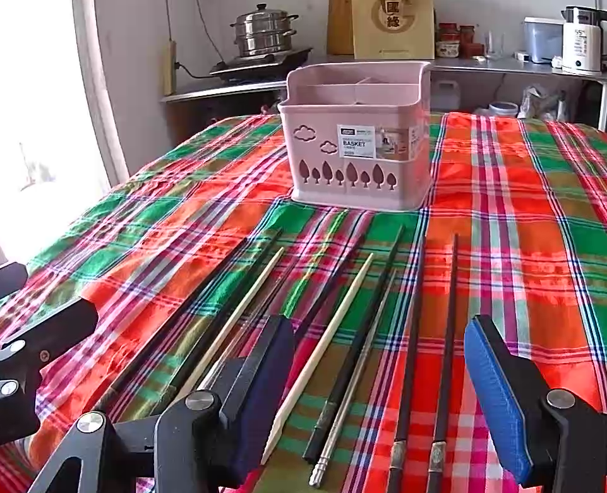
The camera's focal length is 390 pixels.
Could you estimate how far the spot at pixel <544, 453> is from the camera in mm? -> The depth is 56 millimeters.
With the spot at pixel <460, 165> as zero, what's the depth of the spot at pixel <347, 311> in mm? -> Depth difference is -169 millimeters.
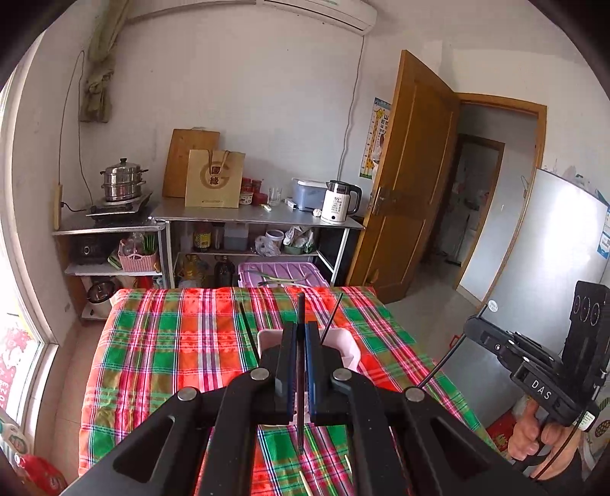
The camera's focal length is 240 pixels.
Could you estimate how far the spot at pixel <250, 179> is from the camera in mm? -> The depth is 1449 millimeters.
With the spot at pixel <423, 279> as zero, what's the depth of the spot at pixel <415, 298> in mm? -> Depth difference is -463 millimeters.
